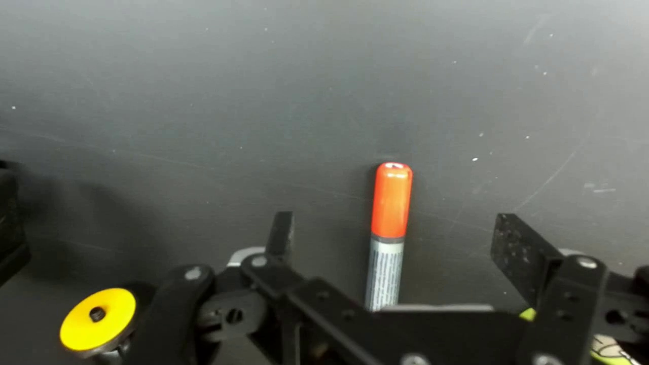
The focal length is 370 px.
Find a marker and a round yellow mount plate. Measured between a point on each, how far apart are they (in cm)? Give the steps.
Marker: pixel (393, 184), depth: about 18.4 cm
Round yellow mount plate: pixel (84, 335), depth: about 17.3 cm
Difference in the image plane: about 16.2 cm
Depth difference = 18.4 - 17.3 = 1.1 cm
Straight-line distance = sqrt(difference in the image plane^2 + depth difference^2) = sqrt(16.2^2 + 1.1^2) = 16.2 cm
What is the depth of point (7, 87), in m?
0.186
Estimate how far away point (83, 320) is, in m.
0.180
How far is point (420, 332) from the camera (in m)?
0.087
